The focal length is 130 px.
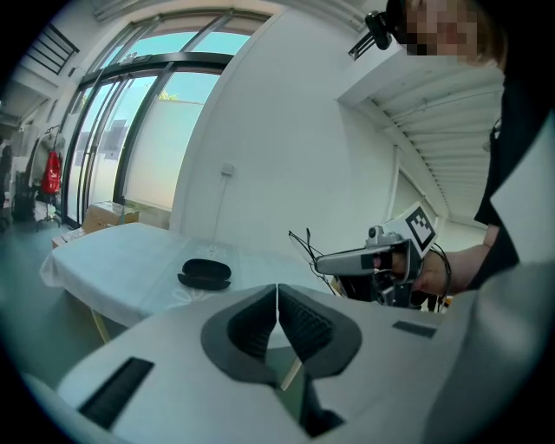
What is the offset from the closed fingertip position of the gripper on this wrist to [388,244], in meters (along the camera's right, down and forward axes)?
(0.152, -0.020, 0.042)

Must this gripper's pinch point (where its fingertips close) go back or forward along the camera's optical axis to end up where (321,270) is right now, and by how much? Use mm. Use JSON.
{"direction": "forward", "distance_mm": 57}

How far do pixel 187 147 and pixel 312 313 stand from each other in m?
1.225

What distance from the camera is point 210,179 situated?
3.060 ft

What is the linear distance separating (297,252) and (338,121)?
138.8 centimetres

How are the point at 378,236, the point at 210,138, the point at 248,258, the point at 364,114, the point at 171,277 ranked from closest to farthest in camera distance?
the point at 378,236 → the point at 171,277 → the point at 248,258 → the point at 210,138 → the point at 364,114

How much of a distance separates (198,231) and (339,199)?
1.304 m

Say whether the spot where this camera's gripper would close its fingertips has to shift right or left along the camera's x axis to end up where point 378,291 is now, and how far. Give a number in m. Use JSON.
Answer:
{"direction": "right", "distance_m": 0.144}

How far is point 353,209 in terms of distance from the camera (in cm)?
125.9

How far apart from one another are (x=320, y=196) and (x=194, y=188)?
1067 millimetres

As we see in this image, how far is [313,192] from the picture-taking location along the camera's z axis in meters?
1.126

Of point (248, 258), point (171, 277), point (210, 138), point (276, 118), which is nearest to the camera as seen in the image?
point (171, 277)

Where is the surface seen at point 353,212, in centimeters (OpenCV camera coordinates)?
(80.3, -9.2, 126.5)

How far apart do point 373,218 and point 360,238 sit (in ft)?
0.995

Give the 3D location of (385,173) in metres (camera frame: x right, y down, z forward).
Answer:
(1.377, -0.620, 1.329)

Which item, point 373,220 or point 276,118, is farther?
point 373,220

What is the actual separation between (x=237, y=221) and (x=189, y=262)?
0.640m

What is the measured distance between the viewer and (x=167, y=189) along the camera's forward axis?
1114mm

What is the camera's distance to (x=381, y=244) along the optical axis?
0.171m

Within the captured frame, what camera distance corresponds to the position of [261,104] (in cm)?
90.3

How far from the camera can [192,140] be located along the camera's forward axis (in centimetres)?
82.8

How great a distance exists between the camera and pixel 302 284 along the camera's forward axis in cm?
54.5

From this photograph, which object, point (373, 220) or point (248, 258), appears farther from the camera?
point (373, 220)

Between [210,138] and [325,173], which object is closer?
[210,138]

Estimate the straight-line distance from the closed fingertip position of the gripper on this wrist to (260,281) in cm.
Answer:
42.9

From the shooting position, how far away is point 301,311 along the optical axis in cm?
7.5

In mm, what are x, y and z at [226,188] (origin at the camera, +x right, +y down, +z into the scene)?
(-394, -259, 972)
